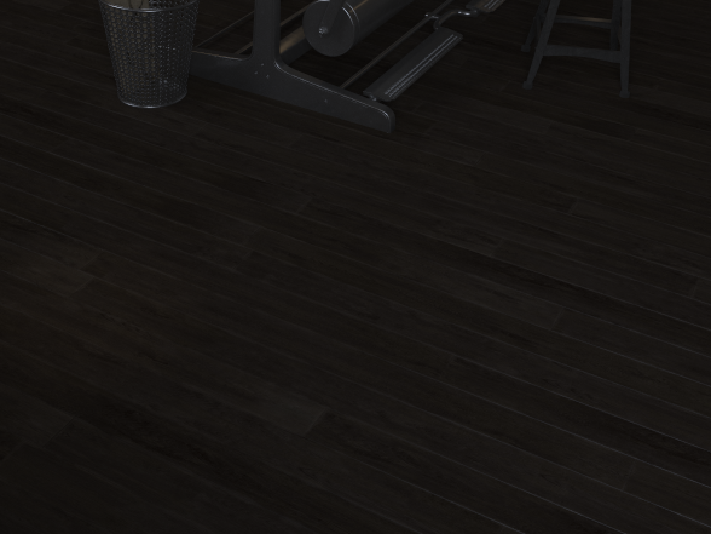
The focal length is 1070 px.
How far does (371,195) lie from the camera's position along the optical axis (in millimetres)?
3200

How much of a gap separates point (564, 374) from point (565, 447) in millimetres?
246

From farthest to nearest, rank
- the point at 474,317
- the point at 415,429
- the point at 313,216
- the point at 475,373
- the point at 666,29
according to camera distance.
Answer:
the point at 666,29 > the point at 313,216 > the point at 474,317 > the point at 475,373 > the point at 415,429

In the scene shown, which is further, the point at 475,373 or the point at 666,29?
the point at 666,29

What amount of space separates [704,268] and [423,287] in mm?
791

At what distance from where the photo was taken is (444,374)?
2567mm

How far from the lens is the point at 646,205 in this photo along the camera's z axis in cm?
327

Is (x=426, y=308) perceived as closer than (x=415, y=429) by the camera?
No

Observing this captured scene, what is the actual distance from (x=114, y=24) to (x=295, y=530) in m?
1.97

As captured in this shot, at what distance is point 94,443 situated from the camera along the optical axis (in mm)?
2290

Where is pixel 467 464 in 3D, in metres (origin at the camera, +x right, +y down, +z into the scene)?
(0.24, 0.42, 2.34)

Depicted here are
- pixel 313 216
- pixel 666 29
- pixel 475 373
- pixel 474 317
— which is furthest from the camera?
pixel 666 29

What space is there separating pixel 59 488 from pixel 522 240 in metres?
1.49

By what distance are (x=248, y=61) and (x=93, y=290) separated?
1228 millimetres

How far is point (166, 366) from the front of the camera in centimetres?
251

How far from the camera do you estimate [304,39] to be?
3.77 m

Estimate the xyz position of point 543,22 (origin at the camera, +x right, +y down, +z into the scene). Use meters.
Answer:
(0.70, -0.92, 4.06)

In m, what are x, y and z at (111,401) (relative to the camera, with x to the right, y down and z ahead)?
(-0.55, 0.30, 2.40)

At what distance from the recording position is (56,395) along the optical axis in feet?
7.87

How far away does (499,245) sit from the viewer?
9.95 ft

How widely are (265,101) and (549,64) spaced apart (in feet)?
3.68

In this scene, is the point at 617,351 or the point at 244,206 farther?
the point at 244,206

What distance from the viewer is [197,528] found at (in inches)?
83.8
